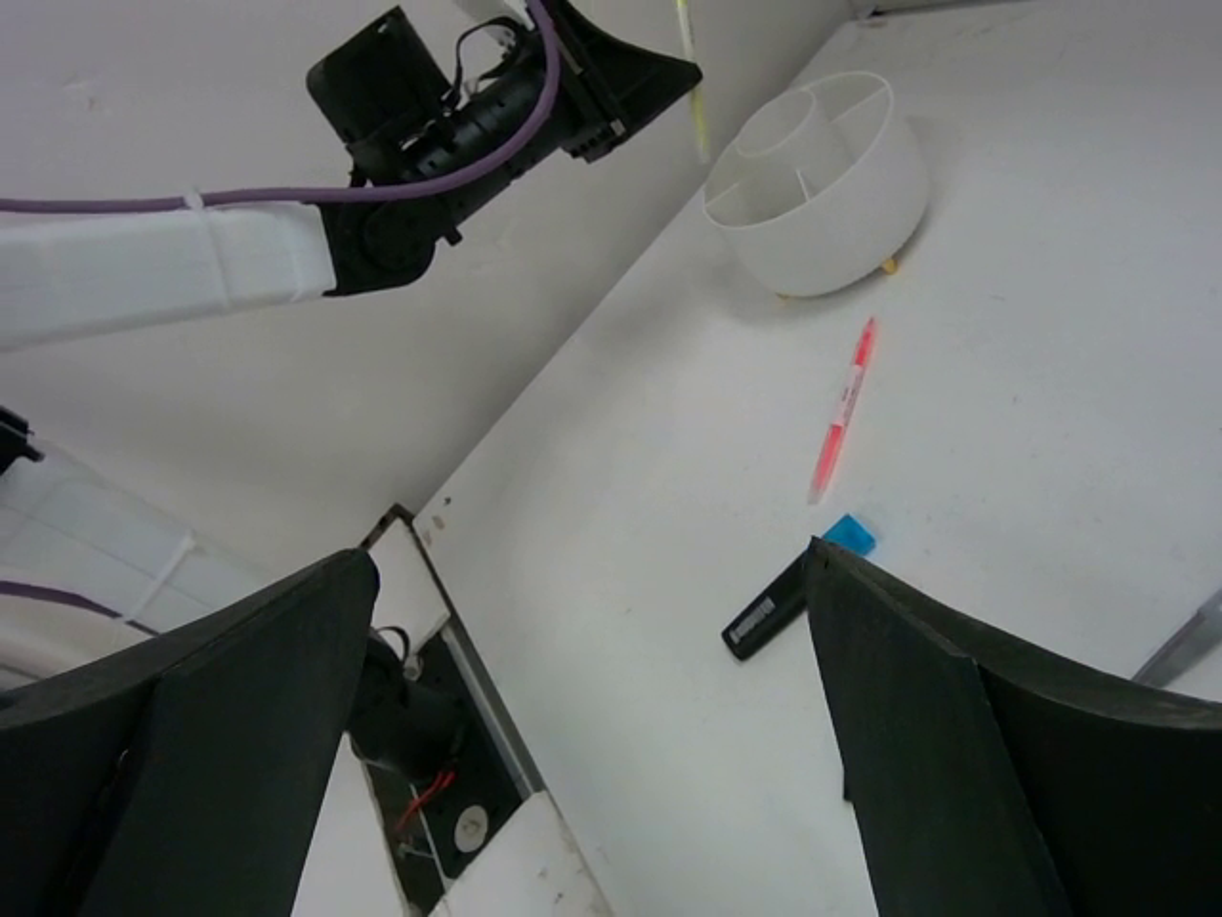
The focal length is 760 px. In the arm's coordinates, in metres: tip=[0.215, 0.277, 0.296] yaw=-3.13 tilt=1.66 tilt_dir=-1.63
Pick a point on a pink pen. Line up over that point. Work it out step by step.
Pink pen: at (833, 440)
Spot straight below the gripper: (1010, 898)
Error right in the image: about -0.008 m
Error up in the image: about 0.266 m
Image right, in the arm's axes = (cos(yaw), sin(yaw)) = (cos(-3.13), sin(-3.13)) = (-1.000, -0.012)
Image up, in the arm's axes = (-sin(yaw), cos(yaw)) = (0.012, -1.000)
Move = error right * image right + error up * image up = -0.008 * (-1.000, -0.012) + 0.266 * (0.012, -1.000) = (0.011, -0.266) m
New position = tip + move = (0.215, 0.277) + (0.011, -0.266) = (0.226, 0.011) m
Distance to move = sqrt(0.011^2 + (-0.266)^2) = 0.266 m
Lined up before the move (within 0.02 m)? 0.266 >= 0.02, so no
